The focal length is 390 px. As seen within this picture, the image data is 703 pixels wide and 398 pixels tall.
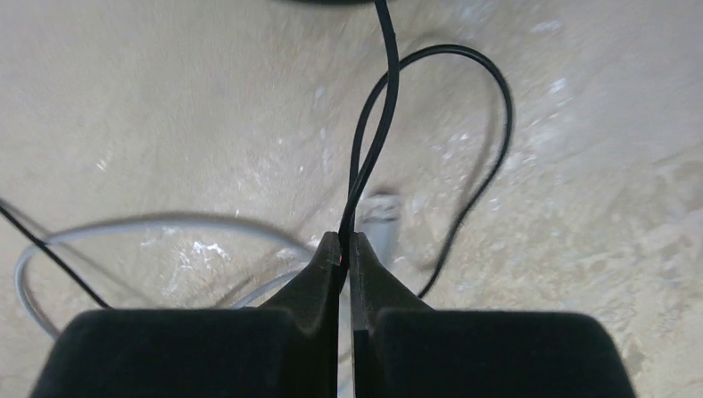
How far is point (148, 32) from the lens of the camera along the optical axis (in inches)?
6.73

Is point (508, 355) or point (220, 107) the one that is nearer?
point (508, 355)

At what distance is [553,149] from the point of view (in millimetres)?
175

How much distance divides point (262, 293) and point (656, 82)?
0.214 meters

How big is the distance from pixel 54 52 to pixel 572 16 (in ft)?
0.748

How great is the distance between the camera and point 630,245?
190 mm

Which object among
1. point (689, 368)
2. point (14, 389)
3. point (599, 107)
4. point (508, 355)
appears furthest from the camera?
point (14, 389)

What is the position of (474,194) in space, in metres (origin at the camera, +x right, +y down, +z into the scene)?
(0.059, -0.002, 0.187)

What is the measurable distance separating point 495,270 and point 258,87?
0.491 feet

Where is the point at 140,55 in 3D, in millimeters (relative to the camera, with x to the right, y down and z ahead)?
(-96, -65, 175)

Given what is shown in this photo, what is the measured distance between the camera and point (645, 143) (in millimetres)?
170

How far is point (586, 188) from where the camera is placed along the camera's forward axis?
7.11 inches

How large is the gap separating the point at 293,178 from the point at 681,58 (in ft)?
0.567

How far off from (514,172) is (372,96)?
75 mm

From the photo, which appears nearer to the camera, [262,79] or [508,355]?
[508,355]

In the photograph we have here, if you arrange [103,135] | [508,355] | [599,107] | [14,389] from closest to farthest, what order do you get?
[508,355] < [599,107] < [103,135] < [14,389]

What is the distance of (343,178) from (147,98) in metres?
0.101

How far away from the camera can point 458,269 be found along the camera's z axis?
20.4 cm

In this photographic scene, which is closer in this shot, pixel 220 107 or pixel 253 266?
pixel 220 107

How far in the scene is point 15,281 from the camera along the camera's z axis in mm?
238

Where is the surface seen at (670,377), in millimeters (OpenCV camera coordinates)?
(182, 102, 219)

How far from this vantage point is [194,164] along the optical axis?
0.195 metres

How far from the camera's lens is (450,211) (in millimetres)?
191
